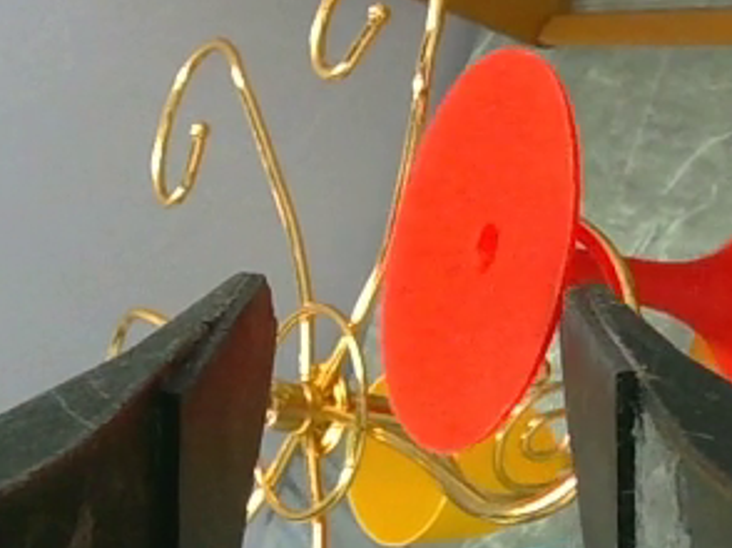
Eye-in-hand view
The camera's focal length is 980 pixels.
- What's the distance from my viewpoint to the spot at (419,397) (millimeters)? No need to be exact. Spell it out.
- one hundred eighty-nine millimetres
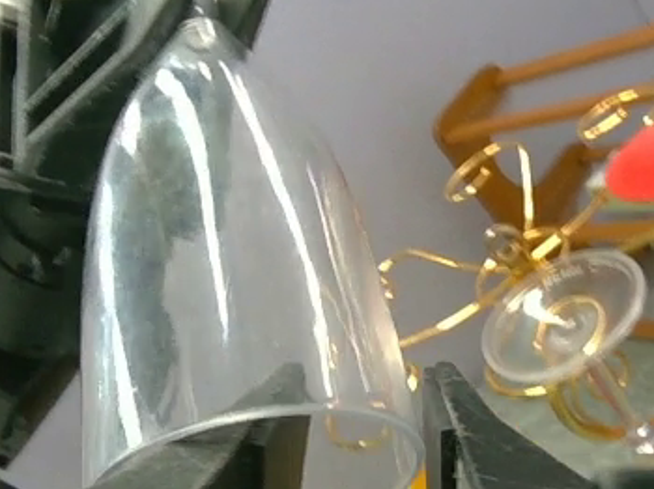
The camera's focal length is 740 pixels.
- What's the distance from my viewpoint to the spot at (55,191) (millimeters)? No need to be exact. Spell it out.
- two hundred thirty-four millimetres
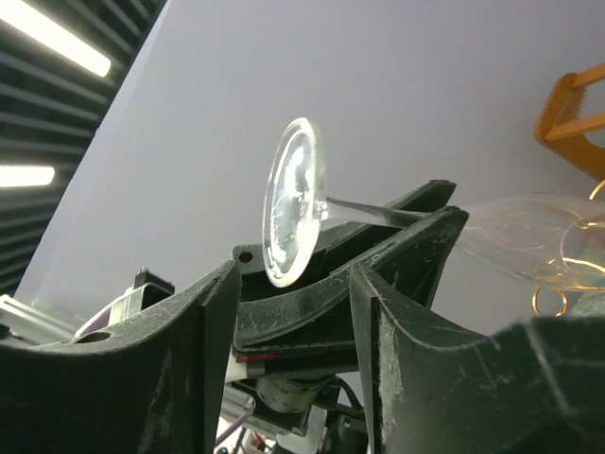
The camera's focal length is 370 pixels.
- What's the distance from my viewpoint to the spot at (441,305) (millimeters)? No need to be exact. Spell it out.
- six hundred ninety-five millimetres
